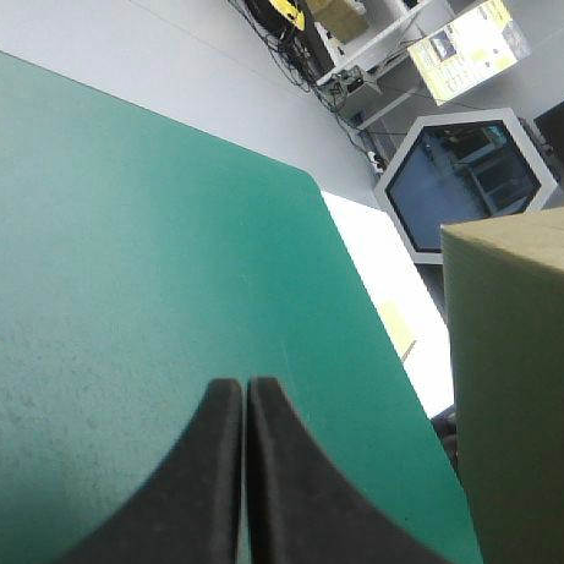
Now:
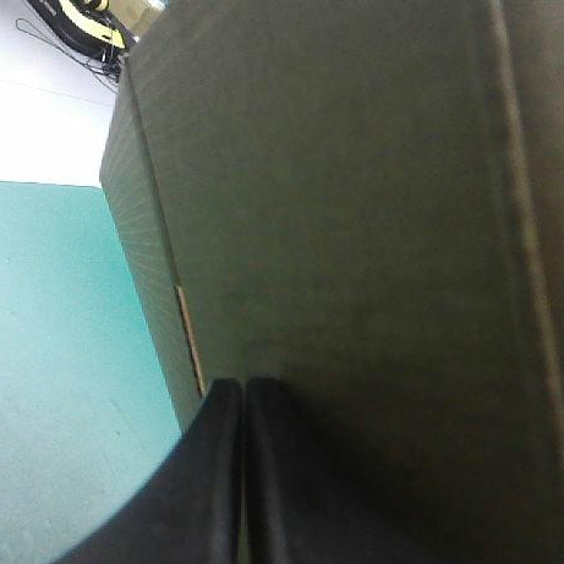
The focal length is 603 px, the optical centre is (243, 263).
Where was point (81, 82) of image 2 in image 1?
[258, 55]
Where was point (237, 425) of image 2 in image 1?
on the gripper
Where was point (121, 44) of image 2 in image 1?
[302, 26]
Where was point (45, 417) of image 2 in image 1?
hidden
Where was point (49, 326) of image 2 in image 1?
[268, 297]
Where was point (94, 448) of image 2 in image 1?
hidden
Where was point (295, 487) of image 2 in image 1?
on the gripper
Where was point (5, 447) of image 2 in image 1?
hidden
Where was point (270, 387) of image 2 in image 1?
on the gripper
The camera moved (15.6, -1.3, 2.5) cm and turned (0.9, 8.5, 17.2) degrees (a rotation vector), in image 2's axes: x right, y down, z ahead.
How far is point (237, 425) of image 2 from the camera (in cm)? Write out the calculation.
In image 1: it moves with the camera, so can't triangulate
Depth by eye ~ 9.8 cm
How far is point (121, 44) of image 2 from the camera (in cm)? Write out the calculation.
In image 1: (302, 26)
Lens distortion: small
Without the rotation = (302, 26) rotated by (-0.9, -8.5, -17.2) degrees = (142, 42)
Shift in x = 142 - 121 = 21 px
Pixels from centre = 142 - 243 = -101 px
Depth = (focal length * move right - pixels from centre * move ahead) / shift = (603 * 15.6 - (-101) * 2.5) / 21 = (9406.8 - (-252.5)) / 21 = 9659.3 / 21 = 460.0 cm
